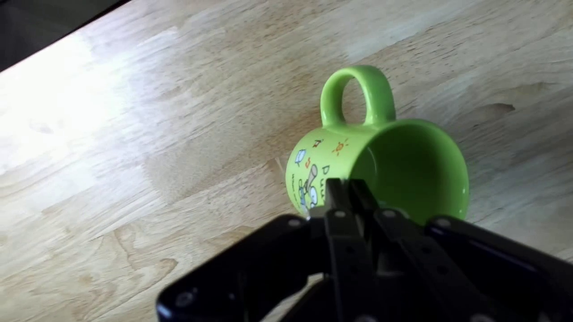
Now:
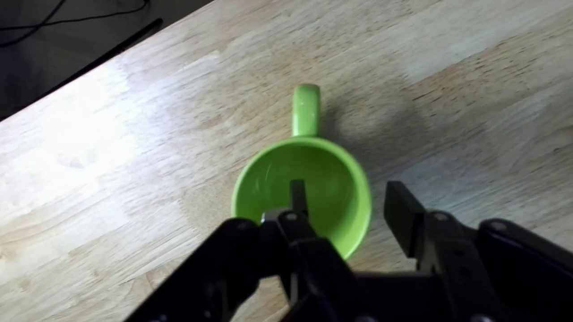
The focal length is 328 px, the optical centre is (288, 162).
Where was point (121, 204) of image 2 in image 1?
[89, 167]
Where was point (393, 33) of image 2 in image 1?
[335, 16]
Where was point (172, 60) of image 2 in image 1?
[133, 34]
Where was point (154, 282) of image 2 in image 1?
[121, 239]
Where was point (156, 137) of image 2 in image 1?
[120, 106]
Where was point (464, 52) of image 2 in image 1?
[398, 36]
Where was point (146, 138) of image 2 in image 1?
[111, 107]
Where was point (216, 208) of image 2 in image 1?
[176, 172]
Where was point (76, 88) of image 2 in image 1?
[44, 58]
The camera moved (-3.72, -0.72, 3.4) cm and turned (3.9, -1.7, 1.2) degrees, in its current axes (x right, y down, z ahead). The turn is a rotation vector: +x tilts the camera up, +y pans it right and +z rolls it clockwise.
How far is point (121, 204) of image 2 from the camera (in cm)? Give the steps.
Same point in image 1: (89, 167)
Lens distortion: small
Without the rotation = (89, 167) rotated by (-3.9, 1.7, -1.2) degrees = (102, 193)
Disparity in x = 102 − 121 = -19 px
Pixels from centre = 102 − 288 = -186 px
Depth = (focal length × move right − pixels from centre × move ahead) ÷ disparity = (328 × (-3.72) − (-186) × 3.4) ÷ (-19) = (-1220.16 − (-632.4)) ÷ (-19) = -587.76 ÷ (-19) = 30.9 cm
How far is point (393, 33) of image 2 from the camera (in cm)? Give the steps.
Same point in image 1: (335, 16)
Lens distortion: small
Without the rotation = (335, 16) rotated by (-3.9, 1.7, -1.2) degrees = (341, 40)
Disparity in x = 341 − 393 = -52 px
Pixels from centre = 341 − 288 = 53 px
Depth = (focal length × move right − pixels from centre × move ahead) ÷ disparity = (328 × (-3.72) − 53 × 3.4) ÷ (-52) = (-1220.16 − 180.2) ÷ (-52) = -1400.36 ÷ (-52) = 26.9 cm
